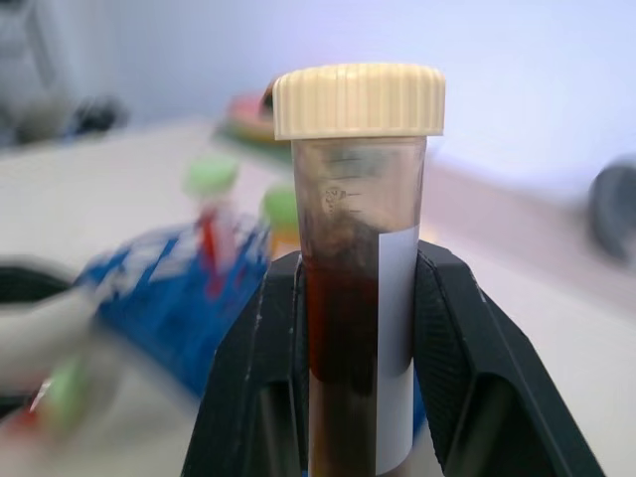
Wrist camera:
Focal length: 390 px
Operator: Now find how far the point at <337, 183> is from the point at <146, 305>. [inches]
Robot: 9.0 in
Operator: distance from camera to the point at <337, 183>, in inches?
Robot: 2.9 in
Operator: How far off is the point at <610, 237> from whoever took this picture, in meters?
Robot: 0.408 m
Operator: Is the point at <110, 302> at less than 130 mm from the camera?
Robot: No
